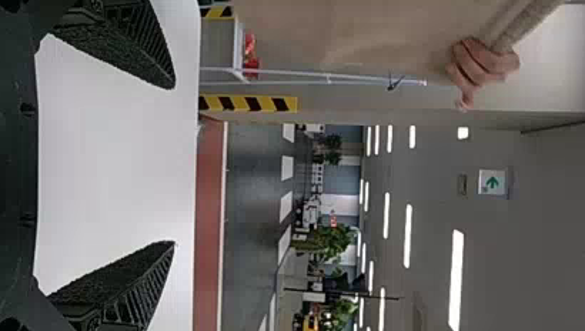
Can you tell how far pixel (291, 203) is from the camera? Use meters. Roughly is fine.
It's 8.48 m away.

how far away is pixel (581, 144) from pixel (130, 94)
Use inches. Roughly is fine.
Straight line: 106 in.

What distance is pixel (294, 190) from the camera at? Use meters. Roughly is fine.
That's 8.80 m.

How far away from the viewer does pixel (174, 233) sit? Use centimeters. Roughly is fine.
Maybe 48 cm.

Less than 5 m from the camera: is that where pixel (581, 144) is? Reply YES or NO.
YES

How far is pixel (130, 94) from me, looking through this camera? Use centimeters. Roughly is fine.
It's 36 cm away.

